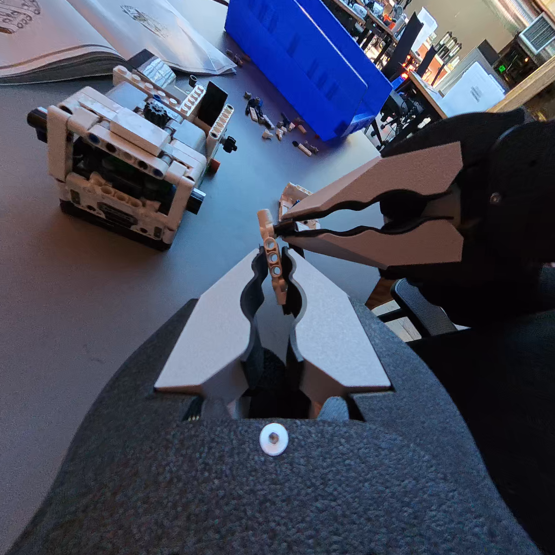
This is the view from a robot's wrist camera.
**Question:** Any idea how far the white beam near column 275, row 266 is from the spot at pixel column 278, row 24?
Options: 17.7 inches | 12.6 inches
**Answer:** 17.7 inches

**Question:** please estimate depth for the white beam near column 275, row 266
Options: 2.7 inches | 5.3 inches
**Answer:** 5.3 inches

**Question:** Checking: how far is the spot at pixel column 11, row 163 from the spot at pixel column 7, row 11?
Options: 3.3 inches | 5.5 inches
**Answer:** 5.5 inches

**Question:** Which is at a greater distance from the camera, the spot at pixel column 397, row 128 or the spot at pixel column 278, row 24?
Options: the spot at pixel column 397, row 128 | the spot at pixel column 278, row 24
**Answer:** the spot at pixel column 397, row 128

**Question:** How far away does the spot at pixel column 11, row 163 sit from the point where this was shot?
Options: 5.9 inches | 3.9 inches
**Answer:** 5.9 inches

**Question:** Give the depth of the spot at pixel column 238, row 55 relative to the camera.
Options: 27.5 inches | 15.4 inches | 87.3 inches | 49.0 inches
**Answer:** 15.4 inches

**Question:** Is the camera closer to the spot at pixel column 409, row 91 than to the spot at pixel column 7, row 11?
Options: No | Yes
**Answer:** No

